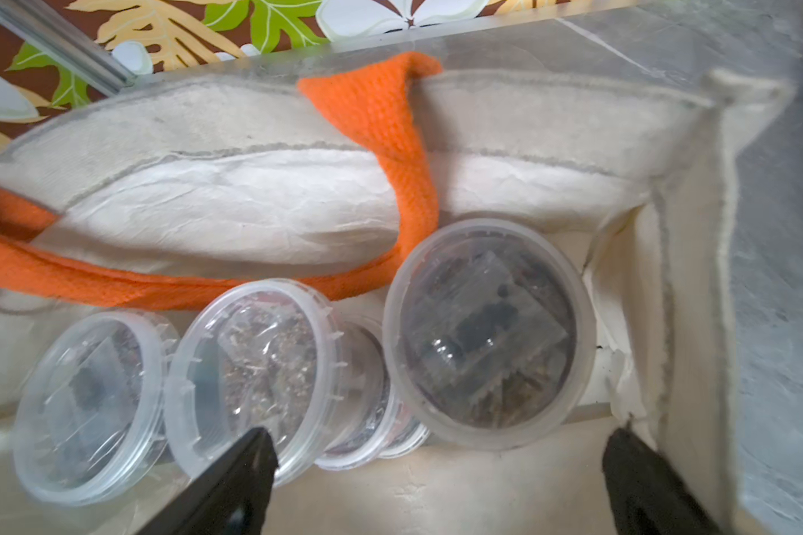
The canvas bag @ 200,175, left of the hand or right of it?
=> left
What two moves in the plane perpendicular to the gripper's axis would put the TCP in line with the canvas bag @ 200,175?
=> 9.6 centimetres to the left / 4.0 centimetres up
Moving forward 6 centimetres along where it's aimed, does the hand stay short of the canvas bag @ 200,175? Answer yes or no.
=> yes
